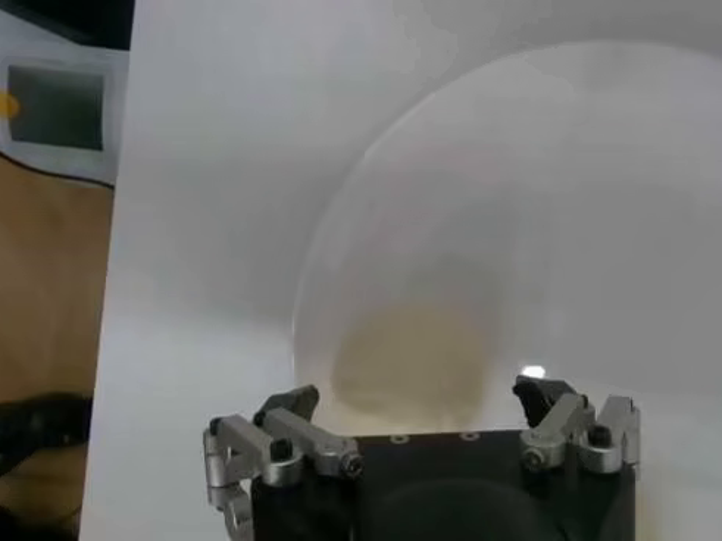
Query: Tell which is farther away: the plate at pixel (580, 221) or point (568, 496). Answer in a sentence.
Result: Of the two, the plate at pixel (580, 221) and point (568, 496), the farther is the plate at pixel (580, 221).
Query: point (605, 509) or point (399, 83) nearer to camera
Answer in a sentence.
Result: Between point (605, 509) and point (399, 83), the one more in the foreground is point (605, 509).
Query: Can you tell how far point (200, 368) is from the camera? Tell me briefly.
Result: The camera depth at point (200, 368) is 272 millimeters.
Query: Looking at this photo, what's the depth of point (616, 459)? Tell me briefly.
Result: Along the camera's viewing axis, point (616, 459) is 139 millimeters out.
